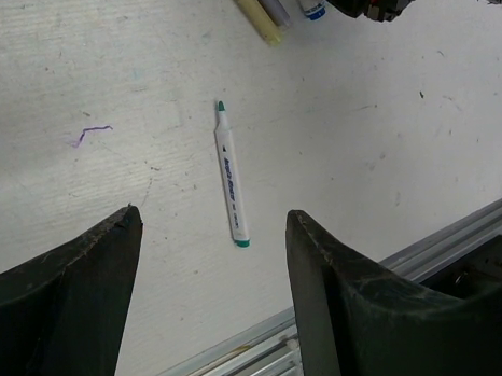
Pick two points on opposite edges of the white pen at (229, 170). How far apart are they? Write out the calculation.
True size ≈ 11.1 cm
Edge pixels: (218, 103), (242, 247)
Size in the image = √((242 − 218)² + (247 − 103)²) = 146 px
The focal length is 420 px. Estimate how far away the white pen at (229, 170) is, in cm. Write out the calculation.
Depth = focal length × true size / size in the image = 420 × 11.1 / 146 = 31.9 cm
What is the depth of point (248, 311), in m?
0.349
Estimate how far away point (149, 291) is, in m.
0.302
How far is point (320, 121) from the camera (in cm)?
34.9
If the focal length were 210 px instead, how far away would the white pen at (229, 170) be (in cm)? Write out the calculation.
Depth = focal length × true size / size in the image = 210 × 11.1 / 146 = 16.0 cm
